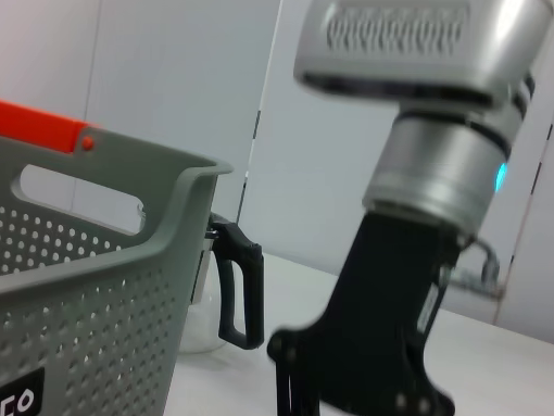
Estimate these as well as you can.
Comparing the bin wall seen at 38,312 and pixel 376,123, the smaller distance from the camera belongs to the bin wall seen at 38,312.
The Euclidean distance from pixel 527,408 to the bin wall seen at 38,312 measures 51.5 centimeters.
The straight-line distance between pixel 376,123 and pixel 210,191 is 59.0 centimeters.
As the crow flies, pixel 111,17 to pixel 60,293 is 43.9 centimeters.
